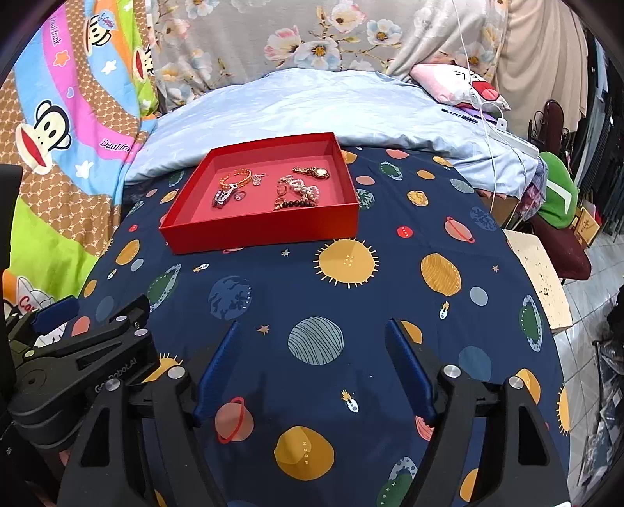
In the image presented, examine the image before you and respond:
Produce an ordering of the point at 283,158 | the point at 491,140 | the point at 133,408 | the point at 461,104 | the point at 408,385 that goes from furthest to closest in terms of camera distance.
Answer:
the point at 461,104 → the point at 491,140 → the point at 283,158 → the point at 408,385 → the point at 133,408

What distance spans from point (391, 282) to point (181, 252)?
0.26 meters

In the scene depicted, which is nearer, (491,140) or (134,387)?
(134,387)

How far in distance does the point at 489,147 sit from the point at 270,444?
2.350 feet

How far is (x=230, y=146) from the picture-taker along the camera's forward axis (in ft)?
1.34

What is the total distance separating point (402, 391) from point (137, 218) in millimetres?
499

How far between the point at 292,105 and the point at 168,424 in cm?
76.2

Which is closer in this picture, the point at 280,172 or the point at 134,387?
the point at 134,387

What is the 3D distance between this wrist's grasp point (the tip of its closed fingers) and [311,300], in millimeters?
107

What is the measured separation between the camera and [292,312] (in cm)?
23.0

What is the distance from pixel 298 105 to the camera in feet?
1.99

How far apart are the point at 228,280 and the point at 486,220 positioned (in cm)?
37.2

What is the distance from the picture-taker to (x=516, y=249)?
578 millimetres

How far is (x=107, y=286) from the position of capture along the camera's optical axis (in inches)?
10.43

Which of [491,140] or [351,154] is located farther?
[491,140]

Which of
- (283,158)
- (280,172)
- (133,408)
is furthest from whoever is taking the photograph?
(283,158)

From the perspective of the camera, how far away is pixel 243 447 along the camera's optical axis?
149mm

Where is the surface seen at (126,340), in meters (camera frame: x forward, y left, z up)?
(0.080, 0.084, -0.035)

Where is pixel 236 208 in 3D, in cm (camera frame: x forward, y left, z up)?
(34.4, 11.5, 8.2)

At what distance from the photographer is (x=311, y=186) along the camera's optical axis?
1.199ft

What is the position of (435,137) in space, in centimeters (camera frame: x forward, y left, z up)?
(43.6, -27.3, 27.9)

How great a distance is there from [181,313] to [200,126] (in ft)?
1.92

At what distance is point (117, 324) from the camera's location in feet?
0.28

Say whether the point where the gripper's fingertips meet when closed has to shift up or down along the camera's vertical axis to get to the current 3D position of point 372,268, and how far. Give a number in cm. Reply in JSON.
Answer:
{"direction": "up", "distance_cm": 3.1}

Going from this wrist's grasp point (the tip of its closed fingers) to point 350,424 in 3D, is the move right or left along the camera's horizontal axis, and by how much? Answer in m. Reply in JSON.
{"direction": "right", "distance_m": 0.029}

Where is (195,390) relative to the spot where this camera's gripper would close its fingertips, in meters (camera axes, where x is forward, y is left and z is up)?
(-0.065, 0.039, -0.005)

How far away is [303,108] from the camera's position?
58.4cm
